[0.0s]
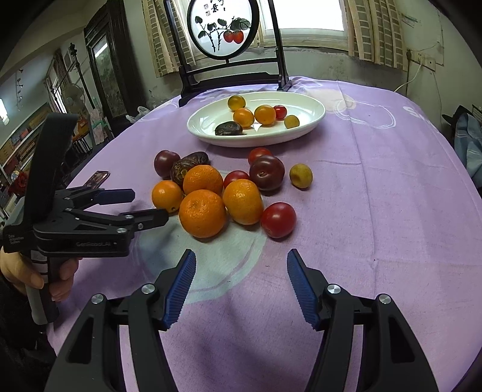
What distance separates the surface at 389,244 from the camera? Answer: 131 mm.
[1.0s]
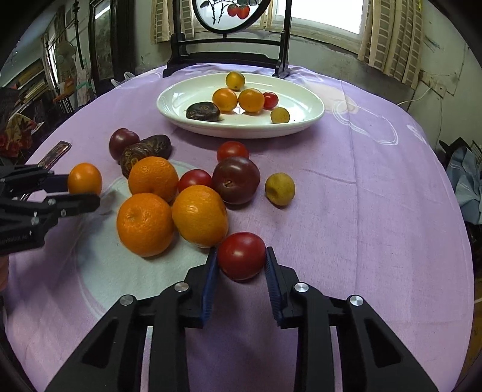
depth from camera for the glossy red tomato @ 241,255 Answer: 107 mm.
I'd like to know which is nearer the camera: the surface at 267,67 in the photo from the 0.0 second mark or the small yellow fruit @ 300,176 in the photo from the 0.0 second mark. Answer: The small yellow fruit @ 300,176 in the photo from the 0.0 second mark.
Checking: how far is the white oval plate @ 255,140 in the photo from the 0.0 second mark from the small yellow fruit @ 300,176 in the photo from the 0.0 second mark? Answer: 81 mm.
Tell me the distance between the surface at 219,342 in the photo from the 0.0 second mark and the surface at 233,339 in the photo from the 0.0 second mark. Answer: 11 mm.
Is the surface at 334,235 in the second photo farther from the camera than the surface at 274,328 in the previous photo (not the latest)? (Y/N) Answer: Y.
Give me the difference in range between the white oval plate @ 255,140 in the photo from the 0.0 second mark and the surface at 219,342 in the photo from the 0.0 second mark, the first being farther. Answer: 120 mm.
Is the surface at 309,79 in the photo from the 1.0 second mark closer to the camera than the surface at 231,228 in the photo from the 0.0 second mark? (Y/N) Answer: N.
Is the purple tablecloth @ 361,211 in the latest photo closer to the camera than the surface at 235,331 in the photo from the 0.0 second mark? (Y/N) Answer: N.
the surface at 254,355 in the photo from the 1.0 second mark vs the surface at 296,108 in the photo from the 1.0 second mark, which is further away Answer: The surface at 296,108 in the photo from the 1.0 second mark.
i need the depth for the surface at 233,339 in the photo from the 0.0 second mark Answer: 111 mm.
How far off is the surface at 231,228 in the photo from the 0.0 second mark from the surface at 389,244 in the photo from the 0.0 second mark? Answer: 158 mm.
